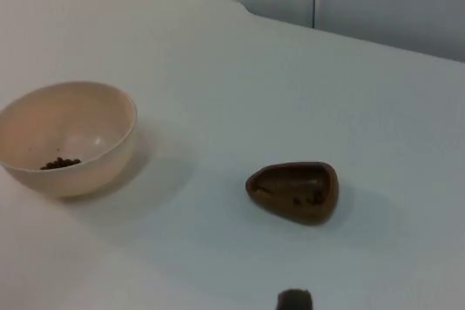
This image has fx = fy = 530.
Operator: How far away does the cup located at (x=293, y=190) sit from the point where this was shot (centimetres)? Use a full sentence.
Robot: From where the picture was taken, the cup located at (x=293, y=190) is about 54.9 centimetres away.
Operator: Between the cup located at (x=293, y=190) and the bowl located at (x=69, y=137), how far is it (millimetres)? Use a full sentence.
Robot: The direct distance between the bowl located at (x=69, y=137) and the cup located at (x=293, y=190) works out to 269 millimetres.
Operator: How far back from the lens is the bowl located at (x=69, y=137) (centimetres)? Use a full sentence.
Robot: Measured from the camera, the bowl located at (x=69, y=137) is 61.0 centimetres away.
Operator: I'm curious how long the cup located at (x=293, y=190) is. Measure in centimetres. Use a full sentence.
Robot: Along its longest axis, the cup located at (x=293, y=190) measures 9.2 centimetres.
